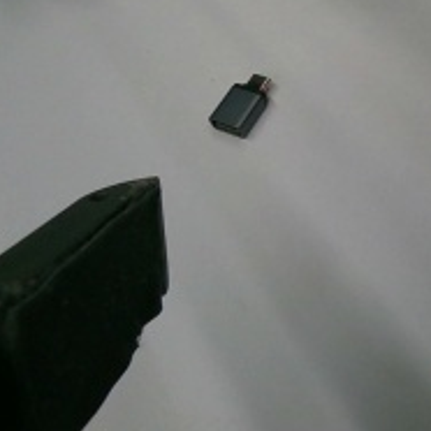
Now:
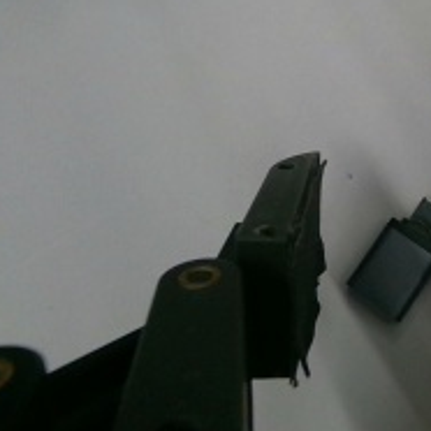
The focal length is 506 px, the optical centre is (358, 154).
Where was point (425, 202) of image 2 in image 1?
[255, 76]
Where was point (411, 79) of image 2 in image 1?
[247, 28]
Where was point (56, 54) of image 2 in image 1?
[20, 54]
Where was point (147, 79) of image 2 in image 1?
[82, 56]
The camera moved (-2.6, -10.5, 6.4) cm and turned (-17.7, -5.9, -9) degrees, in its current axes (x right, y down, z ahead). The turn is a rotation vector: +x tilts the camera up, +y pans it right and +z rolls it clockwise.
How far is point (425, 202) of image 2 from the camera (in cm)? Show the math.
Same point in image 1: (255, 76)
Lens distortion: small
Without the rotation = (255, 76) rotated by (17.7, 5.9, 9) degrees = (328, -108)
Disparity in y = -108 − 202 = -310 px
Pixels from centre = -108 − 154 = -262 px
Depth = (focal length × move down − pixels from centre × move ahead) ÷ disparity = (506 × (-10.5) − (-262) × 6.4) ÷ (-310) = (-5313 − (-1676.8)) ÷ (-310) = -3636.2 ÷ (-310) = 11.7 cm
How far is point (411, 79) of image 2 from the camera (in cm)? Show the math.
Same point in image 1: (247, 28)
Lens distortion: small
Without the rotation = (247, 28) rotated by (17.7, 5.9, 9) degrees = (326, -169)
Disparity in y = -169 − 79 = -248 px
Pixels from centre = -169 − 154 = -323 px
Depth = (focal length × move down − pixels from centre × move ahead) ÷ disparity = (506 × (-10.5) − (-323) × 6.4) ÷ (-248) = (-5313 − (-2067.2)) ÷ (-248) = -3245.8 ÷ (-248) = 13.1 cm
